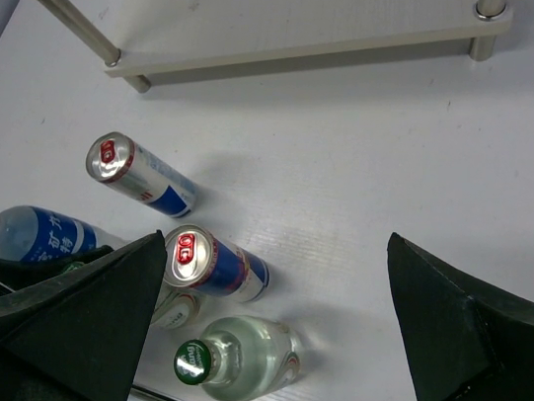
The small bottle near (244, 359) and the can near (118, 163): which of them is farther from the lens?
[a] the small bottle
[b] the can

[b] the can

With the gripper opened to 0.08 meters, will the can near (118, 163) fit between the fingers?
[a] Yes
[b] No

[a] Yes

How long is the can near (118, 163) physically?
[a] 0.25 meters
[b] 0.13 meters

[b] 0.13 meters

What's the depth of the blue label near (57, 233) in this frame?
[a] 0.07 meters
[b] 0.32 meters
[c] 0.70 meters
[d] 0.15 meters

[b] 0.32 meters

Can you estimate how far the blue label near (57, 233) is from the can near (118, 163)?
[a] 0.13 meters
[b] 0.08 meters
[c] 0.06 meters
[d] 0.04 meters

[b] 0.08 meters

